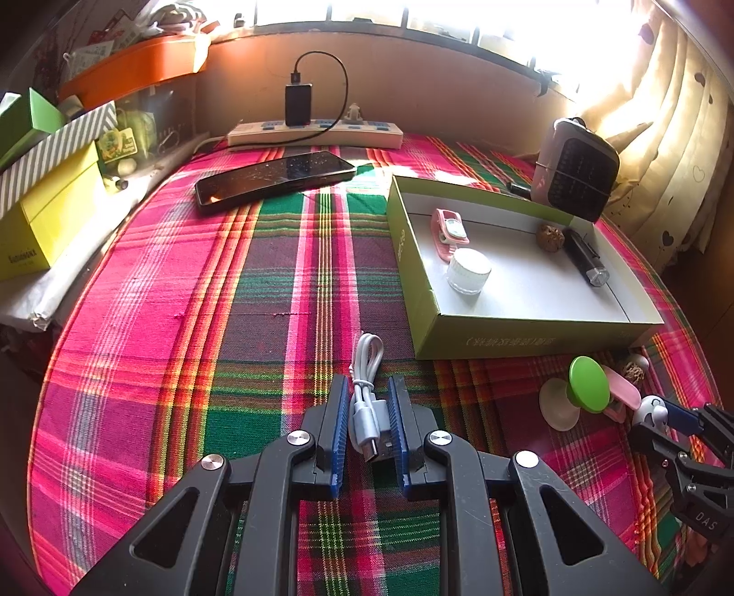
- the spot at (x=569, y=163) depth (from camera): 237 mm.
- the spot at (x=208, y=236) depth (from camera): 192 mm.
- the spot at (x=349, y=158) depth (from camera): 314 mm.
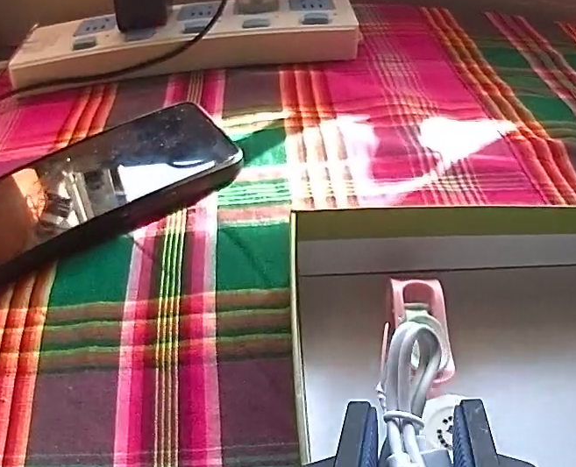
- the spot at (x=332, y=137) depth (from camera): 288 mm.
- the spot at (x=394, y=187) depth (from camera): 260 mm.
- the spot at (x=557, y=309) depth (from camera): 200 mm.
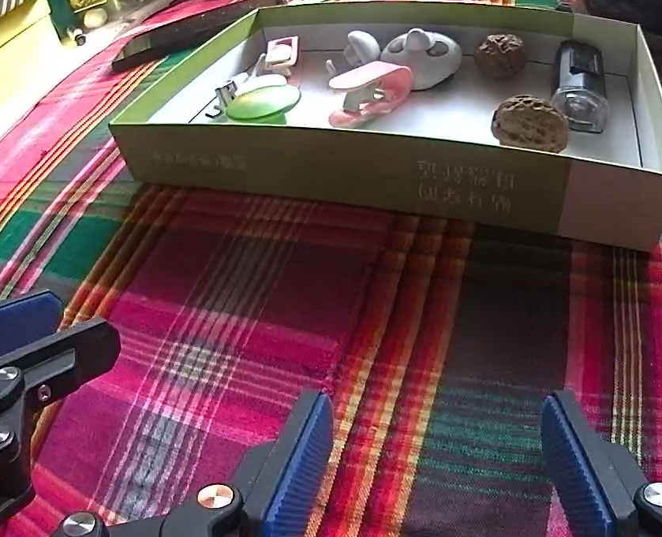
- the spot at (x=280, y=40) depth (from camera): 276 mm.
- the spot at (x=494, y=251) depth (from camera): 162 mm.
- the spot at (x=604, y=270) depth (from camera): 147 mm.
